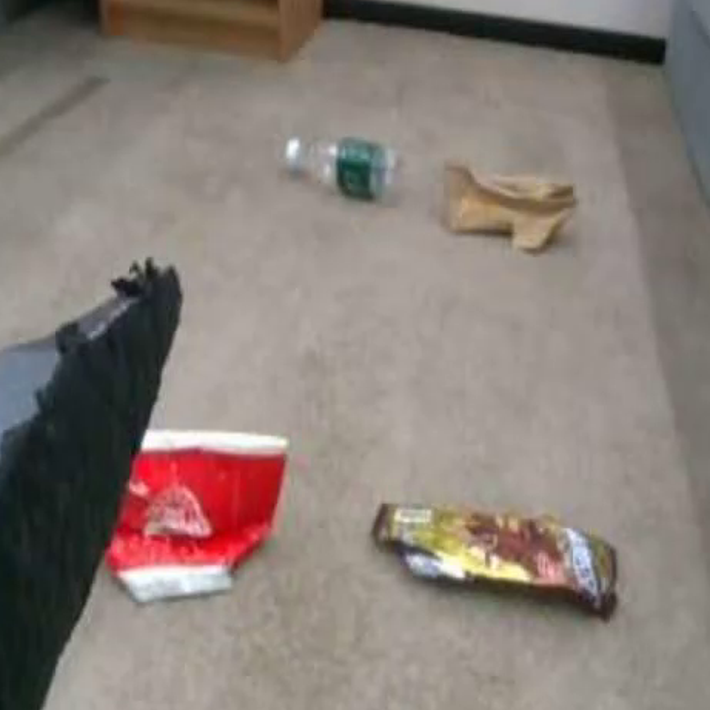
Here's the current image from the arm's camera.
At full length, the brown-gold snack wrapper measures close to 20.0 cm.
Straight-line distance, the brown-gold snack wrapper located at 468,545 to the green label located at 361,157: 57.9 cm.
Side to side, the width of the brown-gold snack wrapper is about 5.4 cm.
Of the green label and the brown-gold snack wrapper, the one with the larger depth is the green label.
